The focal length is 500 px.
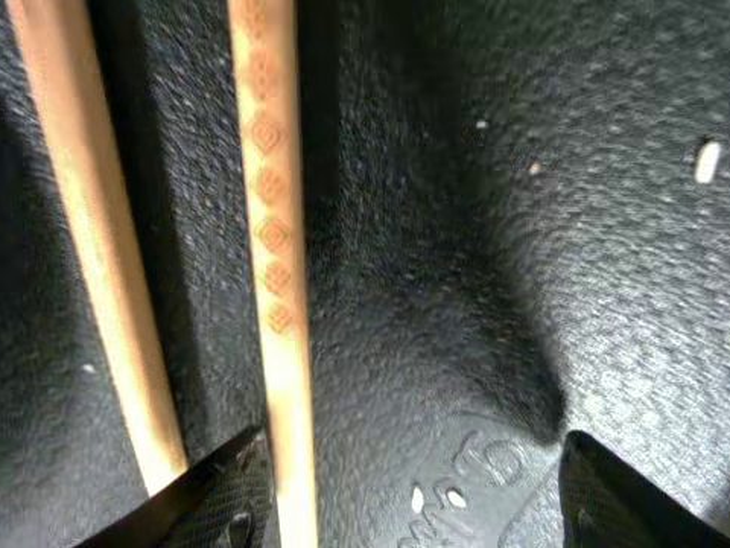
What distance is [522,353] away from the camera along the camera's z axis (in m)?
0.09

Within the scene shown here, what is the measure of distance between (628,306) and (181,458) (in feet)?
0.29

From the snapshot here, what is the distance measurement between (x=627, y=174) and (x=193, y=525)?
7.8 cm

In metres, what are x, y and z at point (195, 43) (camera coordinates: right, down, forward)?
(-0.023, -0.031, 0.068)

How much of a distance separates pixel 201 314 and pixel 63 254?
0.02m

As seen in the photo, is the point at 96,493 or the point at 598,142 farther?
the point at 96,493

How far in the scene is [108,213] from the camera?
0.256 ft

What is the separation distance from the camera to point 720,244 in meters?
0.07

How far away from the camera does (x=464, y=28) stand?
2.52 inches

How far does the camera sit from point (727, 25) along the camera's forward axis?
61mm

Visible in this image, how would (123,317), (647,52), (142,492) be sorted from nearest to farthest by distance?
(647,52)
(123,317)
(142,492)

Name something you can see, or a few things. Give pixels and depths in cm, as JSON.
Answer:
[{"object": "chopsticks", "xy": [274, 229], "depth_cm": 7.7}, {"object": "round black tray", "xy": [612, 229], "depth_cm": 7.5}]

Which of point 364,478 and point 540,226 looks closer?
point 540,226

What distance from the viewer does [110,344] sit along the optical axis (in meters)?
0.09

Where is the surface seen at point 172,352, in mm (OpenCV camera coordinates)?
(-34, 14, 92)

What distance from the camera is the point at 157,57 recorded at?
0.07 m

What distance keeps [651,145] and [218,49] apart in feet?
0.21

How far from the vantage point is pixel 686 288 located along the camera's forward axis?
79mm
